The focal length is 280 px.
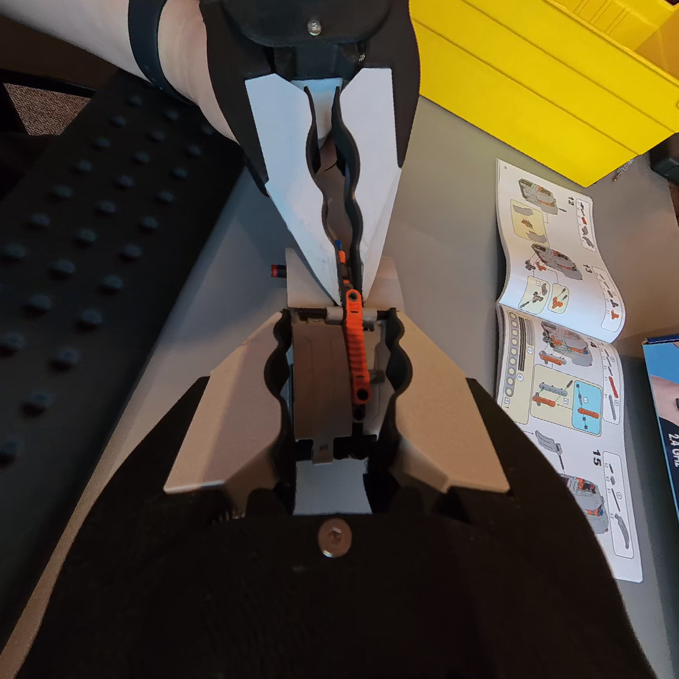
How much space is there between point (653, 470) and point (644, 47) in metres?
0.483

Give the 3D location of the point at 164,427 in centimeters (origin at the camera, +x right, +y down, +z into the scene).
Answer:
(-4.7, 2.3, 7.6)

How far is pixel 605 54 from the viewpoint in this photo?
23.4 centimetres

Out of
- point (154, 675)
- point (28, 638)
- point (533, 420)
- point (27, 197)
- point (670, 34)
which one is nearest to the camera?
point (154, 675)

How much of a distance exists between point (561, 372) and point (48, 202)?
0.367 meters

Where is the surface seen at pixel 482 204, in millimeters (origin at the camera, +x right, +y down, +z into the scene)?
(142, -134, 283)

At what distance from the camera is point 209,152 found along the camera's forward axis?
198mm

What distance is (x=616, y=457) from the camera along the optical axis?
0.753 ft

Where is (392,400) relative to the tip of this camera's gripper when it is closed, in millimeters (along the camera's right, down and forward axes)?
(17, 31, -69)

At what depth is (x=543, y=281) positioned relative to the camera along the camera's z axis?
249 millimetres

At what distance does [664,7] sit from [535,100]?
22.9cm

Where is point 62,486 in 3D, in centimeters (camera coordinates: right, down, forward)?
(-12.7, 6.7, 13.1)

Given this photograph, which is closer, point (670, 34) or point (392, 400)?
point (392, 400)

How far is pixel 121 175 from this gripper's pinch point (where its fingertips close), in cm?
16.0

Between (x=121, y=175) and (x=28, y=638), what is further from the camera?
(x=121, y=175)

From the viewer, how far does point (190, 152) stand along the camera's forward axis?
194 mm

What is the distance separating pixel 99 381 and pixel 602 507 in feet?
1.118

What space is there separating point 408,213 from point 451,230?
44 millimetres

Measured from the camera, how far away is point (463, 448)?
0.229 feet

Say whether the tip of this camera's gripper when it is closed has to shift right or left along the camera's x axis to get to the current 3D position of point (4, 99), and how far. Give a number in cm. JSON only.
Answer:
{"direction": "left", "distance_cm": 41.0}

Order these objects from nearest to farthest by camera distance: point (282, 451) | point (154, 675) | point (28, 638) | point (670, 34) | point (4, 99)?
point (154, 675) < point (282, 451) < point (28, 638) < point (670, 34) < point (4, 99)

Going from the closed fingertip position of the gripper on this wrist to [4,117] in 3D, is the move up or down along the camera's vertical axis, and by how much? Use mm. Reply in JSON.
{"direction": "up", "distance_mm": 270}

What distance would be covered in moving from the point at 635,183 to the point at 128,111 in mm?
559

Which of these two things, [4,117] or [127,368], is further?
[4,117]

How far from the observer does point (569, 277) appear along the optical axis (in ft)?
0.856

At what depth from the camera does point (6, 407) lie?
0.128 meters

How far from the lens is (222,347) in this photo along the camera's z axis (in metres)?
0.179
